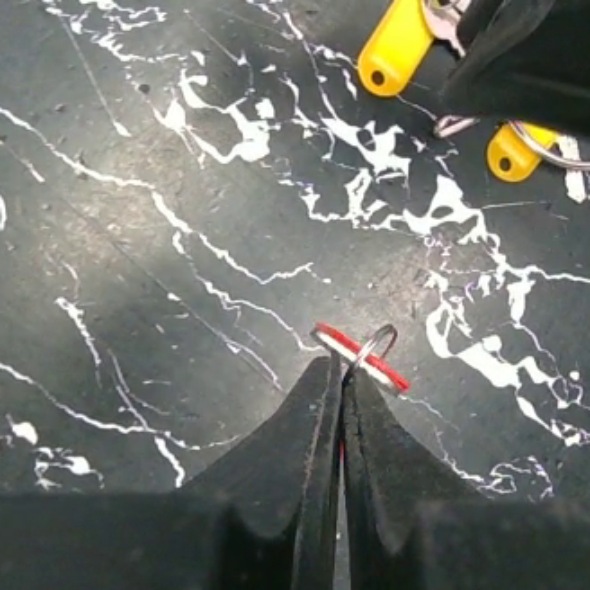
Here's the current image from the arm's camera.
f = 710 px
Okay, and how long is the yellow-tagged key located at (400, 42) (centimeters)? A rough figure will do.
about 4 cm
Any idea how wide the yellow-tagged key located at (400, 42) is (centimeters)? A rough figure will do.
about 2 cm
What distance is the yellow-tagged key located at (400, 42) from the camera at (centimeters)? A rough figure will do.
about 28 cm
